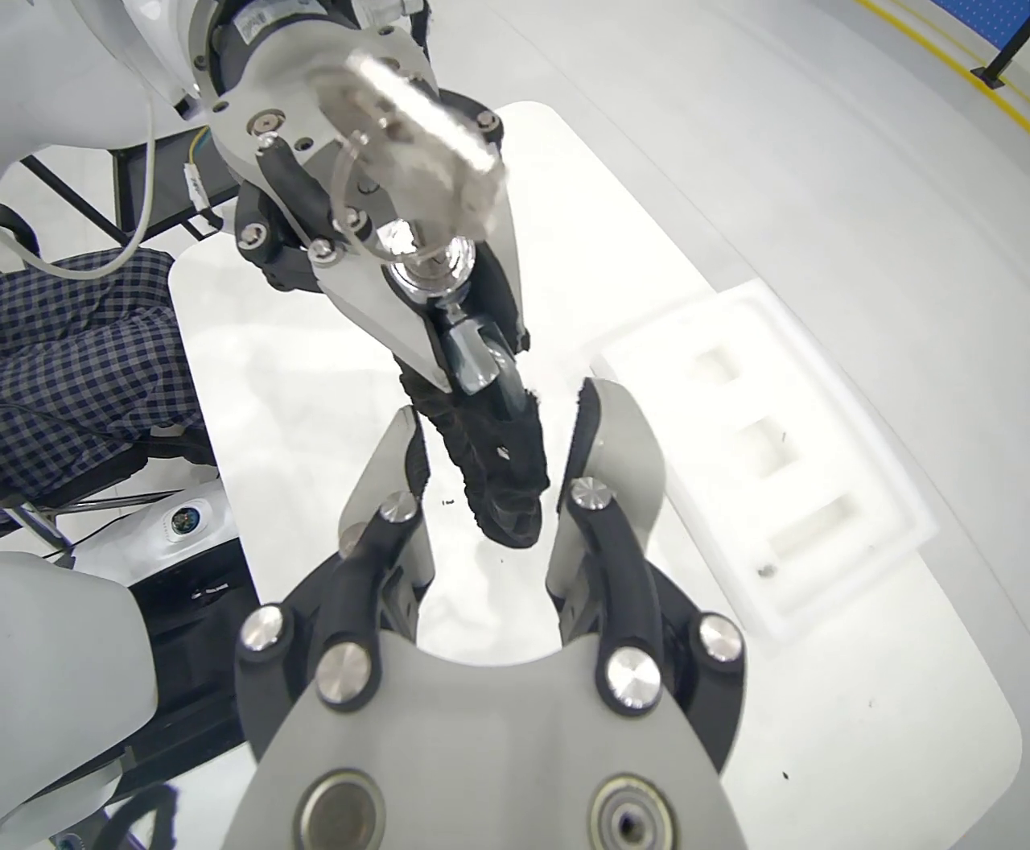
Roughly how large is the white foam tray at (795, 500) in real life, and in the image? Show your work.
Physical size ≈ 31.1 cm
Opposite edges: (682, 308), (851, 595)
Size in the image = √((851 - 682)² + (595 - 308)²) = 333 px
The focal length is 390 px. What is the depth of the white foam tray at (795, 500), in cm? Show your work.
Depth = focal length · physical size / size in the image = 390 · 31.1 / 333 = 36.4 cm
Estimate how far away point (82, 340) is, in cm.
54.0
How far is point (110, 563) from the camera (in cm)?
62.3
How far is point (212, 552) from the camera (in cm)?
62.4
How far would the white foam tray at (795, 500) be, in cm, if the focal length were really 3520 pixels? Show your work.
Depth = focal length · physical size / size in the image = 3520 · 31.1 / 333 = 328.7 cm
